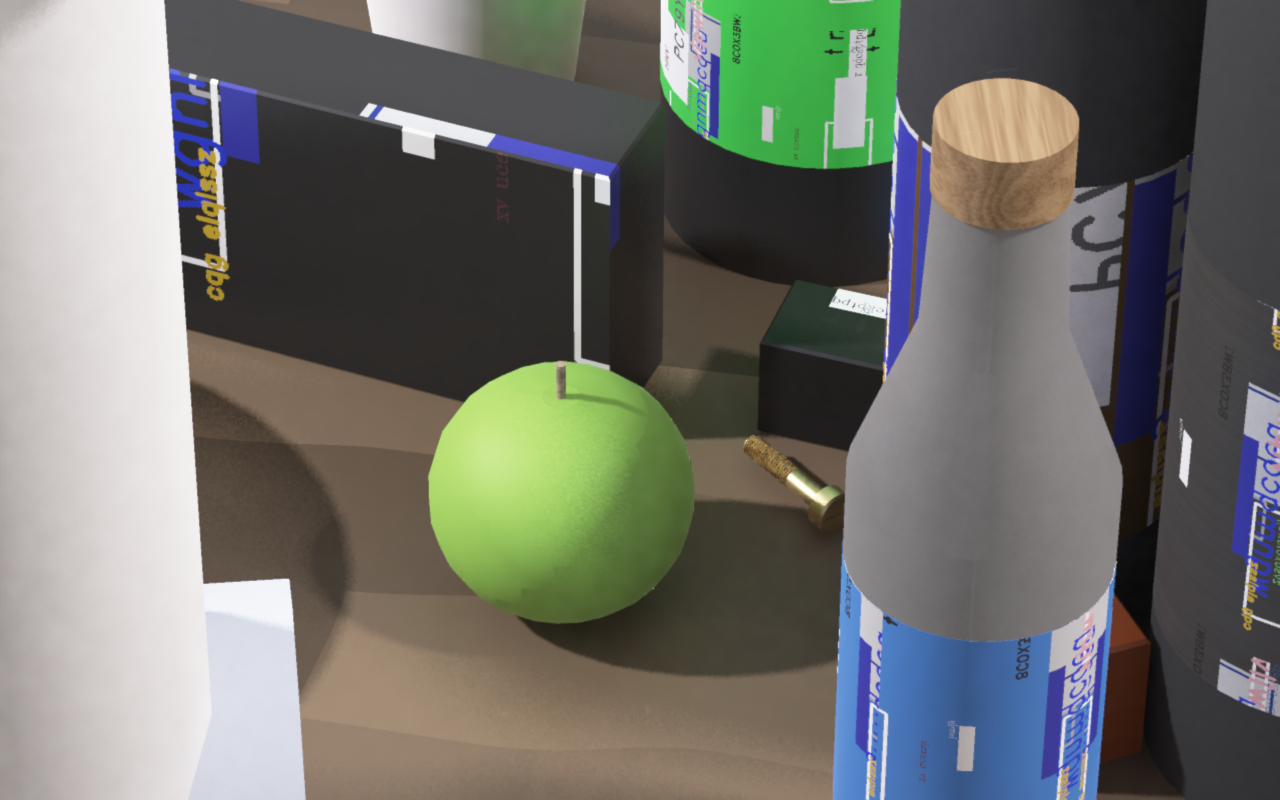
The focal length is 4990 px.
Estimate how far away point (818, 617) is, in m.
1.255
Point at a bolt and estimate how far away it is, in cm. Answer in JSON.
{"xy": [800, 485], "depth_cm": 128.4}
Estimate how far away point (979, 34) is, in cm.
112.7
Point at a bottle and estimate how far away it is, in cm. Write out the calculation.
Position in the image: (982, 492)
Edges: (855, 436), (1114, 447)
Apparent span = √((1114 - 855)² + (447 - 436)²) = 259 px
Real span ≈ 5.6 cm
Distance from the camera = focal length · real span / apparent span = 4990 · 5.6 / 259 = 107.9 cm
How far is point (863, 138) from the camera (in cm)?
133.3
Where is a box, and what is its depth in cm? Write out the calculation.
Position in the image: (410, 203)
Edges: (366, 375), (444, 50)
Apparent span = √((444 - 366)² + (375 - 50)²) = 334 px
Real span ≈ 9.2 cm
Distance from the camera = focal length · real span / apparent span = 4990 · 9.2 / 334 = 137.4 cm
